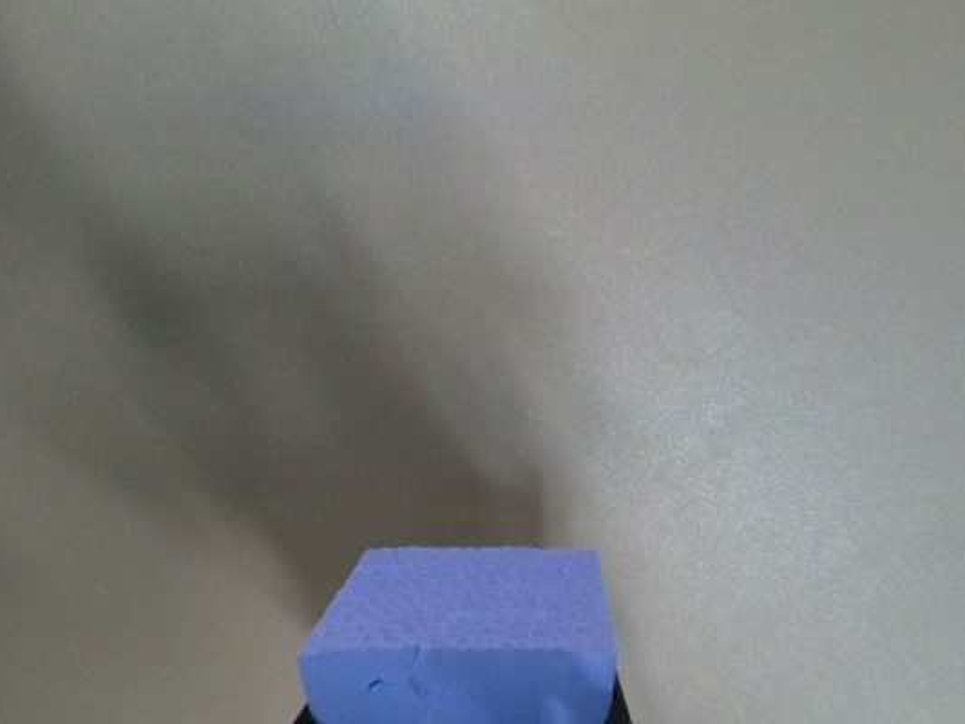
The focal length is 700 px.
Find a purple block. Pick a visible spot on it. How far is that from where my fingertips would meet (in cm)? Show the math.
Where the fingertips would meet: pixel (472, 692), depth: about 16.4 cm
Purple block: pixel (460, 665), depth: about 12.1 cm
Forward = object depth - fingertip depth = 12.1 - 16.4 = -4.3 cm
Right of the fingertips: about 0.1 cm
Down from the fingertips: about -2.0 cm
Distance = sqrt(forward^2 + right^2 + down^2) = sqrt((-4.3)^2 + 0.1^2 + (-2.0)^2) = 4.7 cm
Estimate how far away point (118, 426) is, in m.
0.212
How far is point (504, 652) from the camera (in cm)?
12.0
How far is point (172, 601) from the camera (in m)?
0.220
